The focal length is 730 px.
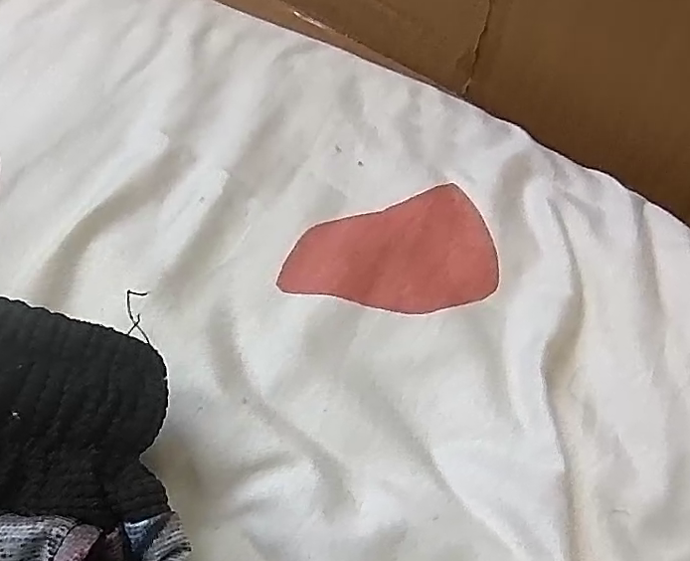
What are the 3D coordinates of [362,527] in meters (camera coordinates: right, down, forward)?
(0.006, 0.061, 0.181)

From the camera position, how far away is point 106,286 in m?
0.21

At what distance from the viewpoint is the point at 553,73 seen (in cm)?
31.1

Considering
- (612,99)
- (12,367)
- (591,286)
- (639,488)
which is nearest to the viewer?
(12,367)

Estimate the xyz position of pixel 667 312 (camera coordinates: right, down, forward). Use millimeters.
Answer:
(115, 7, 248)

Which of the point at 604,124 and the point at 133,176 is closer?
the point at 133,176

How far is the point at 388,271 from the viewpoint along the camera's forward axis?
0.24 meters

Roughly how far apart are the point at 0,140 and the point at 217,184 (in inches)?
3.09

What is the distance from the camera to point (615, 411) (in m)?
0.22

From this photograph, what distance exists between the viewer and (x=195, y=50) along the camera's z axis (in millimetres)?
298

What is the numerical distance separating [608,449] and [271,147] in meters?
0.15

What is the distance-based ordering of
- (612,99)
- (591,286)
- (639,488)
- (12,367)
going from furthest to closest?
(612,99) > (591,286) > (639,488) > (12,367)

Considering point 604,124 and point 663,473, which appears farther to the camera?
point 604,124

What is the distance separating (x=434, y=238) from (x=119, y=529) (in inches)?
6.30

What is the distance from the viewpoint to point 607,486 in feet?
0.67

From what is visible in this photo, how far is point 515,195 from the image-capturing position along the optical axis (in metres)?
0.28

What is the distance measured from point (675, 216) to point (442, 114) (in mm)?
112

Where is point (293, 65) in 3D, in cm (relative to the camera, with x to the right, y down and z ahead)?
(-1.8, -9.1, 30.6)

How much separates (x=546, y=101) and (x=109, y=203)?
19.7 centimetres

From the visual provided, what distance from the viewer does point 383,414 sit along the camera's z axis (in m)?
0.21

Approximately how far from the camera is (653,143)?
0.974 feet

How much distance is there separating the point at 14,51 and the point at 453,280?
0.635 ft

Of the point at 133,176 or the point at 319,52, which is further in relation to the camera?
the point at 319,52
